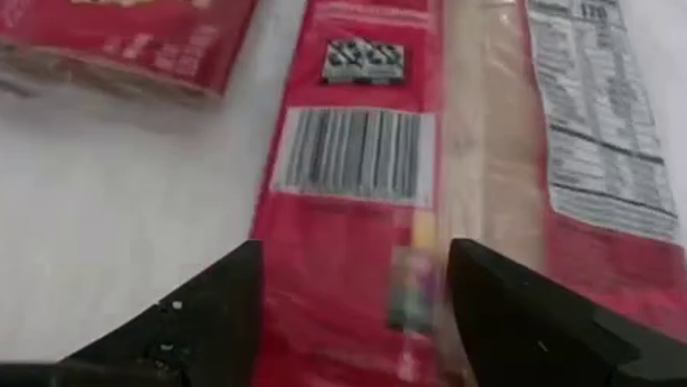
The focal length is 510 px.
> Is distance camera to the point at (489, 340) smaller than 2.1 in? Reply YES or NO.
NO
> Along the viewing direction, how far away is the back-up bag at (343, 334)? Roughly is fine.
The back-up bag at (343, 334) sits about 4 in away.
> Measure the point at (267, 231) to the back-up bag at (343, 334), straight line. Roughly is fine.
Best guess: 1 in.
